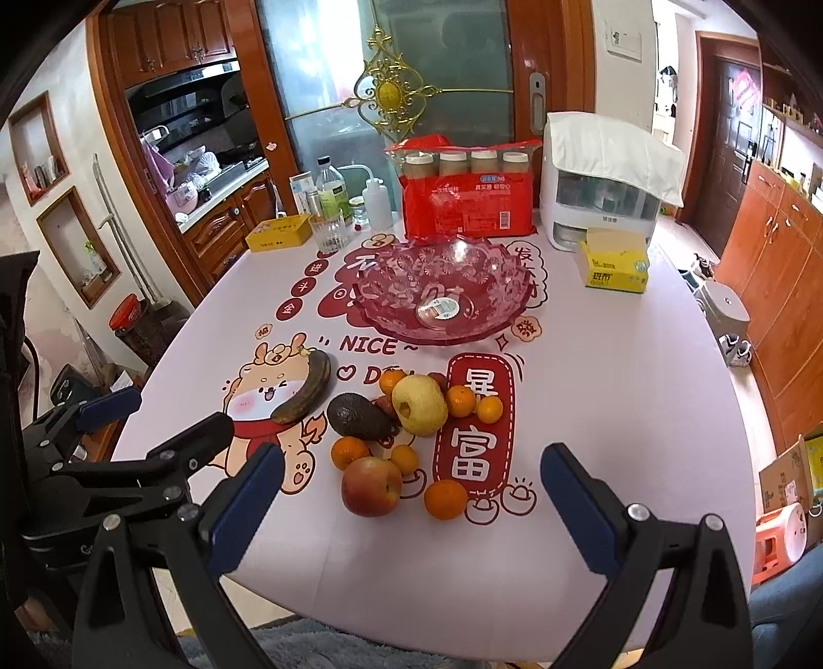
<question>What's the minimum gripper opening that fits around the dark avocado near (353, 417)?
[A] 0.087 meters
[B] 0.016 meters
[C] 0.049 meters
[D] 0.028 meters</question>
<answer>[C] 0.049 meters</answer>
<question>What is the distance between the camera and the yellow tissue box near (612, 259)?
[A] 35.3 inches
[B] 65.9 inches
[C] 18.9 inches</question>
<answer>[C] 18.9 inches</answer>
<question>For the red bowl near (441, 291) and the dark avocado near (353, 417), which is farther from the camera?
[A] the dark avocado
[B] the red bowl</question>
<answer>[B] the red bowl</answer>
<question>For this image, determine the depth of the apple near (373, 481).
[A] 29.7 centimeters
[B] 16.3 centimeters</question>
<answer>[A] 29.7 centimeters</answer>
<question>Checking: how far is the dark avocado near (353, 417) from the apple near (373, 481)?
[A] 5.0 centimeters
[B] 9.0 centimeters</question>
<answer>[B] 9.0 centimeters</answer>
